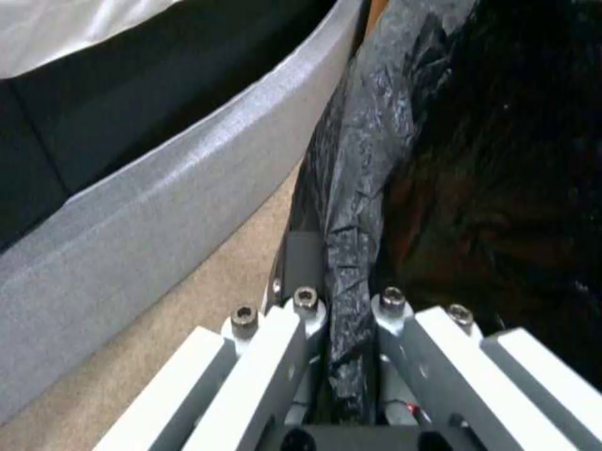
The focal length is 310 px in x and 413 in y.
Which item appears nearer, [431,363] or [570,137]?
[431,363]

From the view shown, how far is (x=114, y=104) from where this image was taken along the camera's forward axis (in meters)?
0.327

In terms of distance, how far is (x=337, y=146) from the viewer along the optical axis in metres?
0.112

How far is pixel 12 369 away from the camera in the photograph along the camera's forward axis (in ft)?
1.161

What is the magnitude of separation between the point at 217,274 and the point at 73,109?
0.292 meters

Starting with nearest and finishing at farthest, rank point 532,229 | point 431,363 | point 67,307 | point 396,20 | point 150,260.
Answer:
point 431,363 < point 396,20 < point 532,229 < point 67,307 < point 150,260

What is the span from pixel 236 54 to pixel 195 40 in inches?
3.05

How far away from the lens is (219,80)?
43.4 cm

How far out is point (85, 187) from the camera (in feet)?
1.145

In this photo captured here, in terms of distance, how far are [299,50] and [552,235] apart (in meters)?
0.478

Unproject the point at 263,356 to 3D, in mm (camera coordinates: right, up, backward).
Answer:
(-9, -24, -74)

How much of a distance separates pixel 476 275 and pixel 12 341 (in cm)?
46.7

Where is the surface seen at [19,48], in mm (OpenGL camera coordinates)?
(-196, 92, -211)

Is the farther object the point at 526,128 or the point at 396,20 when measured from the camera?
the point at 526,128

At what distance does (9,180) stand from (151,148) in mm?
144

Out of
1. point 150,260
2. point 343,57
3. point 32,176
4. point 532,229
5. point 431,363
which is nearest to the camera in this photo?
point 431,363

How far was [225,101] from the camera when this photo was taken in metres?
0.462

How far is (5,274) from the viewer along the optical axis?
30.0cm

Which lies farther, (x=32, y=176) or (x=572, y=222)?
(x=32, y=176)

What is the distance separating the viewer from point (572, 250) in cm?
19.8

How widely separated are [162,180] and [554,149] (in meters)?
0.391

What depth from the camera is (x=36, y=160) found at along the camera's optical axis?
29.6 centimetres

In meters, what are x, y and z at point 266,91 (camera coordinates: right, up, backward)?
(-0.056, 0.166, -0.507)
